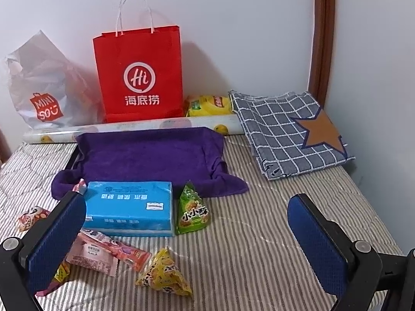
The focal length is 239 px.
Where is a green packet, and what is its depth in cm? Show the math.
Pixel: (192, 209)
Endpoints: (177, 208), (208, 211)
Size in pixels = √((208 - 177)² + (211 - 208)²) = 31 px
Actual size ≈ 5.2 cm
Distance = focal length × actual size / size in pixels = 239 × 5.2 / 31 = 40.1 cm
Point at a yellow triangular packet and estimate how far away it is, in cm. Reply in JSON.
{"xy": [165, 274], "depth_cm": 25.1}
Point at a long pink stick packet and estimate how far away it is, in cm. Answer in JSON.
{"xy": [117, 249], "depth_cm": 31.0}
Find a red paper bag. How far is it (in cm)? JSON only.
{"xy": [140, 76], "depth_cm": 60.4}
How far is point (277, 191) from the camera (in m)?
0.449
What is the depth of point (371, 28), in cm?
44.0
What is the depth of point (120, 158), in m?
0.553
